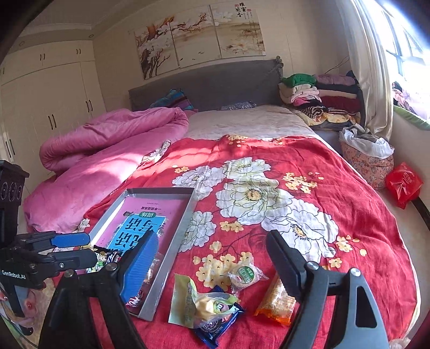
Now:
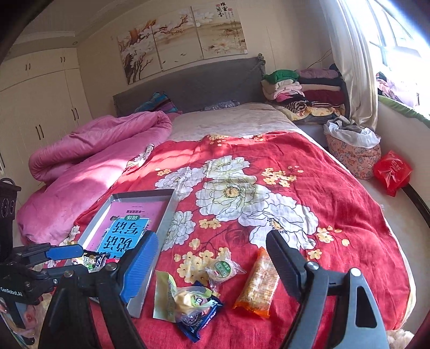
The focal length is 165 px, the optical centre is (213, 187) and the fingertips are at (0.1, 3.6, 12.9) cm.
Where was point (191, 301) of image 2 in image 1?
[214, 308]
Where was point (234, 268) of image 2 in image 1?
[257, 273]
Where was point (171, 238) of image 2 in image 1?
[190, 239]
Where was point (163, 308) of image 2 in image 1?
[181, 313]
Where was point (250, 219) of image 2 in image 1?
[273, 224]
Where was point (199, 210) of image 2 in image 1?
[219, 211]
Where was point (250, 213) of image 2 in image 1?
[273, 218]
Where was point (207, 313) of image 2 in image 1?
[228, 319]
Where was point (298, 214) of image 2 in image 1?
[320, 222]
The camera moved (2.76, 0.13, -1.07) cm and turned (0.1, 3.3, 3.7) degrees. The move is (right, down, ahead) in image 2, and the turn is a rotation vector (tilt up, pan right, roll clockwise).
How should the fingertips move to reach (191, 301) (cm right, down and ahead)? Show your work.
In image 1: (214, 308)
Lens distortion: too large to triangulate
Depth ~ 16.6 cm
Right of the camera ~ -2.6 cm
Down from the camera ~ 14.0 cm
Offset = (right, down, depth) - fingertips = (-2.6, 14.0, 16.6) - (0.1, 3.6, 12.9) = (-2.7, 10.4, 3.7) cm
Is that point where the fingertips would close? no
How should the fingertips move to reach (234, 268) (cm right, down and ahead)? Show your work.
In image 1: (257, 273)
Lens distortion: too large to triangulate
Depth ~ 21.5 cm
Right of the camera ~ 3.0 cm
Down from the camera ~ 11.5 cm
Offset = (right, down, depth) - fingertips = (3.0, 11.5, 21.5) - (0.1, 3.6, 12.9) = (2.9, 7.9, 8.6) cm
Is that point where the fingertips would close? no
